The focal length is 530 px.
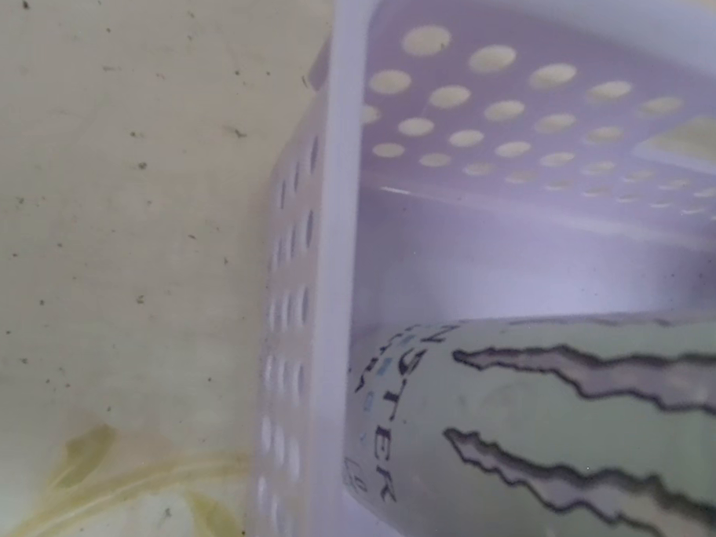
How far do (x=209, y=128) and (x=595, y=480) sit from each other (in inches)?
5.26

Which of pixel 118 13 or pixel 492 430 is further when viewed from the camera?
pixel 118 13

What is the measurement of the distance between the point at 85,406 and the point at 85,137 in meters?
0.069

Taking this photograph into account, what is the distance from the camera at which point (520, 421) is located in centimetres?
8.4

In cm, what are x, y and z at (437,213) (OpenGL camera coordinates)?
(2.6, 1.6, -18.4)

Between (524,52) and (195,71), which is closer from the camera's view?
(524,52)

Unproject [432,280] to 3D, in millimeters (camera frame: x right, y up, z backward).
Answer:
(24, -5, -180)

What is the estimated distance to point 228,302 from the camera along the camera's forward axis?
0.155 metres

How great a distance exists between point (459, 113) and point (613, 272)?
0.365 ft

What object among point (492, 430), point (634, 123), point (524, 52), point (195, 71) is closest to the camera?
point (492, 430)

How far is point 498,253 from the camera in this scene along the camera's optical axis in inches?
7.52

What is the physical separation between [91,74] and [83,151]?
0.067 feet

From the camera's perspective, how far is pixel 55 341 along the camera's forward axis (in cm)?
13.5

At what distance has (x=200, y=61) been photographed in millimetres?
160

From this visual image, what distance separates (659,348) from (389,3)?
0.065 m

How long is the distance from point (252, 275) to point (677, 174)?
0.128 metres

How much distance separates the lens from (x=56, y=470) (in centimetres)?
13.1

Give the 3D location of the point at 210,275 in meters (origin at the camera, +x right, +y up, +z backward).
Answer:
(-0.044, -0.002, -0.153)

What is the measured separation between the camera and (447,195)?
0.184m

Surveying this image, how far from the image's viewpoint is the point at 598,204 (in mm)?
191

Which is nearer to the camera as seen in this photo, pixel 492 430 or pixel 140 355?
pixel 492 430

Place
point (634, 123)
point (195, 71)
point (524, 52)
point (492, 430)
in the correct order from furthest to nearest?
point (195, 71), point (634, 123), point (524, 52), point (492, 430)

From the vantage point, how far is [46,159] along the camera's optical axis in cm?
14.0
